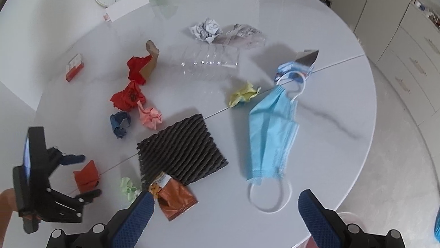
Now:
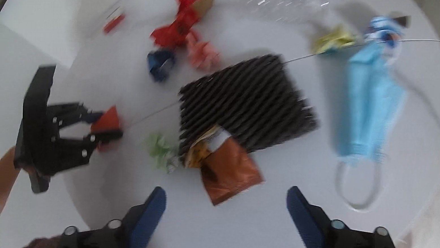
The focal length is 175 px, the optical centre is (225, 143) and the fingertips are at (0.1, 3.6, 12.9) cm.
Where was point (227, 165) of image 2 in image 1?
[173, 195]
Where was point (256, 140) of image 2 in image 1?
[188, 177]
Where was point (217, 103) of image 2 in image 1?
[163, 154]
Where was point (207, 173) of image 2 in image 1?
[161, 201]
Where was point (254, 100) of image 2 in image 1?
[186, 151]
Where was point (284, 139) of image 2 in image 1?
[205, 174]
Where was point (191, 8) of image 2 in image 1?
[139, 73]
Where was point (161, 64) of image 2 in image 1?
[120, 122]
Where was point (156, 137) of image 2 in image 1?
[126, 181]
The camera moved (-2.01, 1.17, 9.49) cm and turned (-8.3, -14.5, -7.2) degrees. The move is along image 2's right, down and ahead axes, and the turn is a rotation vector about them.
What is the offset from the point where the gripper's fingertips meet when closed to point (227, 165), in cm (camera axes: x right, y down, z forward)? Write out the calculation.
In image 1: (173, 195)
Lens distortion: too large to triangulate
Depth ≈ 14.5 cm
Right of the camera = (x − centre x) × depth / focal length = (227 − 225) × 14.5 / 175 = 0.2 cm
Down from the camera = (y − centre y) × depth / focal length = (165 − 143) × 14.5 / 175 = 1.8 cm
From the fingertips = (right, down, depth) − fingertips = (0.2, 1.8, 14.5) − (0.1, 3.6, 12.9) = (0.1, -1.8, 1.6) cm
Is that point where the fingertips would close? no
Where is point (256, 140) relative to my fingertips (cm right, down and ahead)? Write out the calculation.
In image 1: (188, 177)
Lens distortion: too large to triangulate
Depth ≈ 15.1 cm
Right of the camera = (x − centre x) × depth / focal length = (256 − 225) × 15.1 / 175 = 2.7 cm
Down from the camera = (y − centre y) × depth / focal length = (140 − 143) × 15.1 / 175 = -0.3 cm
From the fingertips = (right, down, depth) − fingertips = (2.7, -0.3, 15.1) − (0.1, 3.6, 12.9) = (2.6, -3.9, 2.2) cm
Is that point where the fingertips would close? no
